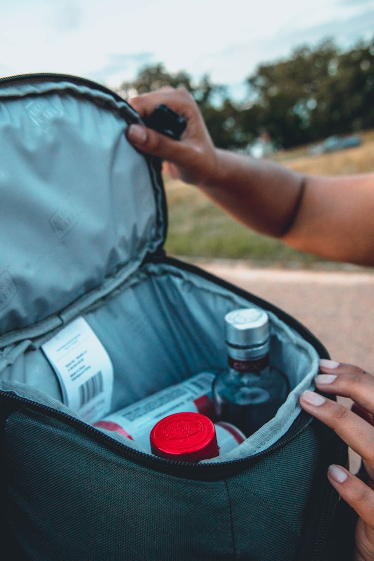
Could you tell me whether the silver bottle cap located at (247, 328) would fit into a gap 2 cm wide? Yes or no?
no
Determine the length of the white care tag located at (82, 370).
around 8.9 cm
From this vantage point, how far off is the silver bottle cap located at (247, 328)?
around 55.0 cm
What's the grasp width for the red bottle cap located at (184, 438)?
around 4.9 cm
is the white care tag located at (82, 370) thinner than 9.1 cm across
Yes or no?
yes
